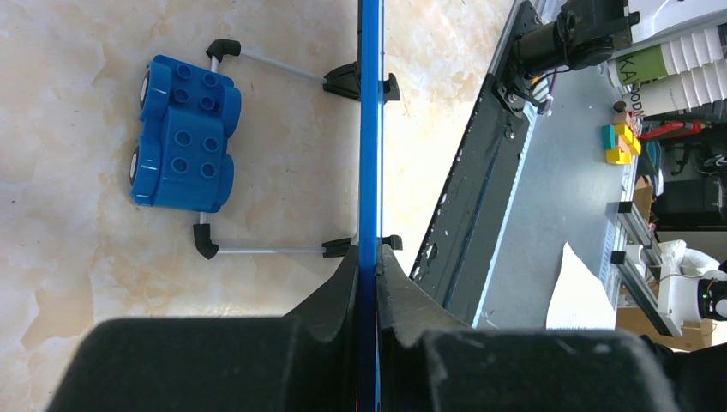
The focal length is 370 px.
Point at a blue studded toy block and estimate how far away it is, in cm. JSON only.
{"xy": [183, 167], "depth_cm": 21.7}
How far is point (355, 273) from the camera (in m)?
0.110
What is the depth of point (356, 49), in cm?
35.6
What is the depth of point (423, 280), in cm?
40.2
